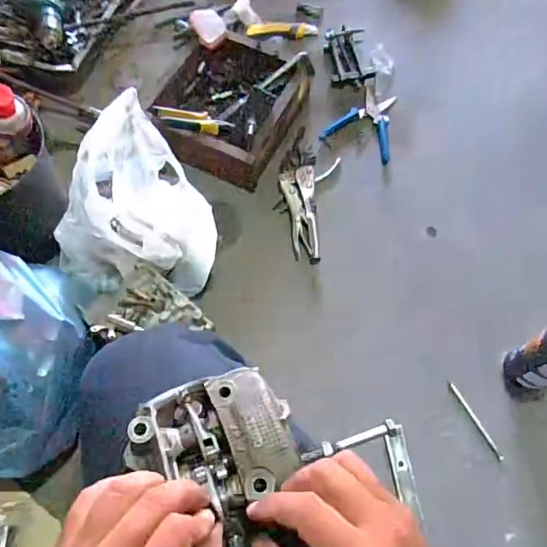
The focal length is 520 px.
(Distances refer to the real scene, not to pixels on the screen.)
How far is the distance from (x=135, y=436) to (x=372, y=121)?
782 millimetres

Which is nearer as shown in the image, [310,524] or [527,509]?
[310,524]

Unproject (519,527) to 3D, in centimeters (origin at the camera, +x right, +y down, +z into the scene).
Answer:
(32.4, 33.6, 68.8)

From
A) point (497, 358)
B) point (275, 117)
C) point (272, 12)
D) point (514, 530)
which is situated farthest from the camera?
point (272, 12)

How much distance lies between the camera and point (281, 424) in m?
0.345

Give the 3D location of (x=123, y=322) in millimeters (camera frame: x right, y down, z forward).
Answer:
(-194, 63, 675)

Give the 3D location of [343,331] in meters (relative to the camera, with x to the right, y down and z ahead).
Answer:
(0.112, 0.093, 0.837)

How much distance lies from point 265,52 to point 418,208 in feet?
1.274

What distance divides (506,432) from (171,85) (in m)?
0.803

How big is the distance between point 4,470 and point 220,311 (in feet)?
1.241

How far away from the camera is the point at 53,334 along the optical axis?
63.8 cm

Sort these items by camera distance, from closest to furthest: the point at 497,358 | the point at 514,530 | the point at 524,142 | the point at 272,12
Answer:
the point at 514,530
the point at 497,358
the point at 524,142
the point at 272,12

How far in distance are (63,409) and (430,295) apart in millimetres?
563

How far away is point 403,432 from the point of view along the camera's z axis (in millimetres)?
750

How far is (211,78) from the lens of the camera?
3.132 ft

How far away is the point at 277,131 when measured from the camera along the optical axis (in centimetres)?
90.5

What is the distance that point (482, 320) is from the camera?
2.708 ft

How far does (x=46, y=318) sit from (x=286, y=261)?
15.16 inches

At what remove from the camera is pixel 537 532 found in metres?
0.681

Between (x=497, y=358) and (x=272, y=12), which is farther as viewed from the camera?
(x=272, y=12)

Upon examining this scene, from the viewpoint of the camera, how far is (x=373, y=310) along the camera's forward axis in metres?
0.838

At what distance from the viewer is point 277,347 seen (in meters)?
0.852

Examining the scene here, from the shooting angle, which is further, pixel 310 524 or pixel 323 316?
pixel 323 316
